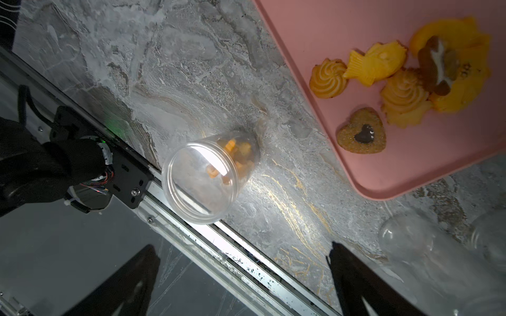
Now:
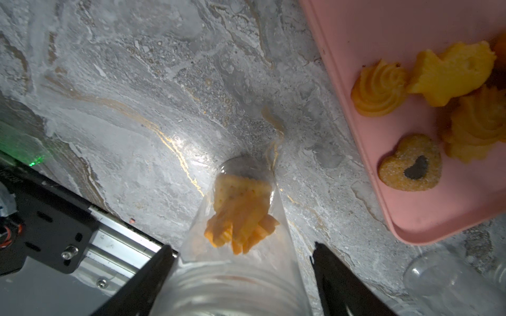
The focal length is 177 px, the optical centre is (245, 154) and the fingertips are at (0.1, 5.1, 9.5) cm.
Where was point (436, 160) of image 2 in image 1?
[378, 127]
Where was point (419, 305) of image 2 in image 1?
[401, 272]
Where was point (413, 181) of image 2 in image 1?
[363, 144]
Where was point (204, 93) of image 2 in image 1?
[216, 90]
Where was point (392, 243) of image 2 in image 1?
[362, 204]
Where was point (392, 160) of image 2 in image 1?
[344, 128]
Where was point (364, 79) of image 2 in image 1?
[315, 72]
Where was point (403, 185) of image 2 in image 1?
[355, 147]
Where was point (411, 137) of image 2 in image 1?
[357, 111]
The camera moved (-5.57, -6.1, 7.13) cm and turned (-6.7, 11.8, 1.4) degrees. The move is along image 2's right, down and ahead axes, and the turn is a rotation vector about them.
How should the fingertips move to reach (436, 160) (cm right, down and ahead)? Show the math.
In image 1: (378, 127)
Lens distortion: small
Corrected for the turn = (378, 127) rotated by (6.7, -11.8, -1.4) degrees = (329, 107)
Disparity in x = 329 - 436 = -107 px
Pixels from centre = 329 - 245 = 84 px
Depth = (focal length * move right - pixels from centre * move ahead) / disparity = (177 * (-5.57) - 84 * 7.13) / (-107) = (-985.89 - 598.92) / (-107) = -1584.81 / (-107) = 14.8 cm
Right of the camera = (x - centre x) * depth / focal length = (436 - 245) * 14.8 / 177 = 16.0 cm
Down from the camera = (y - centre y) * depth / focal length = (160 - 154) * 14.8 / 177 = 0.5 cm
Offset = (right, down, depth) - fingertips = (16.0, 0.5, 14.8) - (0.1, 5.1, 9.5) = (15.9, -4.6, 5.3) cm
Between the fingers? no
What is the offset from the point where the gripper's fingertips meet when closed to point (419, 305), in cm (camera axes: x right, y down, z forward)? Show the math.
In image 1: (401, 272)
Lens distortion: small
Corrected for the turn = (401, 272) rotated by (6.7, -11.8, -1.4) degrees = (341, 228)
Disparity in x = 341 - 419 = -78 px
Pixels from centre = 341 - 245 = 96 px
Depth = (focal length * move right - pixels from centre * move ahead) / disparity = (177 * (-5.57) - 96 * 7.13) / (-78) = (-985.89 - 684.48) / (-78) = -1670.37 / (-78) = 21.4 cm
Right of the camera ~ 21.1 cm
Down from the camera ~ 17.0 cm
Offset = (right, down, depth) - fingertips = (21.1, 17.0, 21.4) - (0.1, 5.1, 9.5) = (21.0, 11.9, 11.9) cm
Between the fingers? no
